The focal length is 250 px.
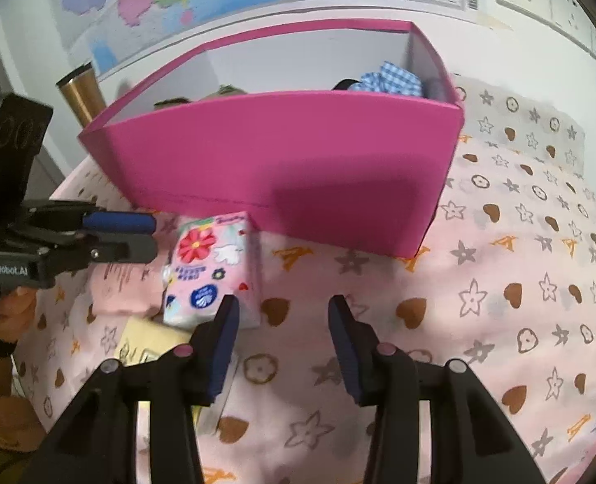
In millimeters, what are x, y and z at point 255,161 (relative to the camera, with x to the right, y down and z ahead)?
(-22, -42, 125)

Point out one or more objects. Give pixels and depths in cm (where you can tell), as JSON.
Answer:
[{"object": "patterned pink cloth", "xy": [498, 310]}, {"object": "flowered tissue pack", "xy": [210, 268], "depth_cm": 14.0}]

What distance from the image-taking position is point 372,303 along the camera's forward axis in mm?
139

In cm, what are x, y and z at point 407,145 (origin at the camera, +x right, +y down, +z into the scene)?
(4.4, -3.8, 8.9)

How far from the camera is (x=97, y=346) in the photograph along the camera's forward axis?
0.461ft

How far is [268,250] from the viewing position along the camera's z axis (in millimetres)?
175

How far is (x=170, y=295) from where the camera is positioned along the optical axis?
0.13 m

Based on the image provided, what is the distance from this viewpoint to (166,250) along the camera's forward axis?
0.621ft

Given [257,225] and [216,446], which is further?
[257,225]

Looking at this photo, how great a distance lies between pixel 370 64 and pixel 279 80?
130 mm

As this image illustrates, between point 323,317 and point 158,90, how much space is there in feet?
1.01

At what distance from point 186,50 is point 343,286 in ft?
1.50

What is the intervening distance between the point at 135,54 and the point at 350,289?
1.923 ft

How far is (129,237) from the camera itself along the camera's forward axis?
12.2 cm

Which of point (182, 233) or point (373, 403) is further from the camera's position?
point (182, 233)

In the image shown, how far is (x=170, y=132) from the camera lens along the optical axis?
0.12 m

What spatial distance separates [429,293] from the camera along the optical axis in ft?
0.44

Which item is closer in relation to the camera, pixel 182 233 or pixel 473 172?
pixel 182 233
